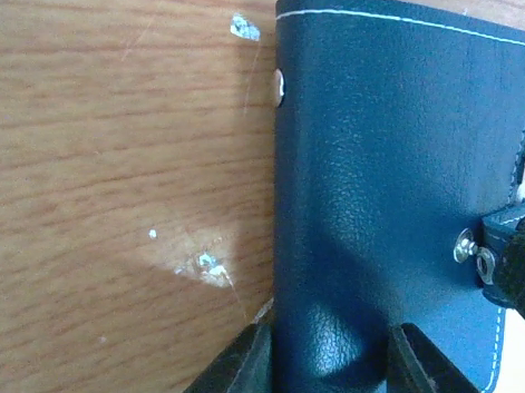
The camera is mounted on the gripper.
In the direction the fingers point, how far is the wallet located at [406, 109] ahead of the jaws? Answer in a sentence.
Counting only the direction the gripper points, the wallet located at [406, 109] is ahead of the jaw tips by 12mm.

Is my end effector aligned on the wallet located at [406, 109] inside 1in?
No

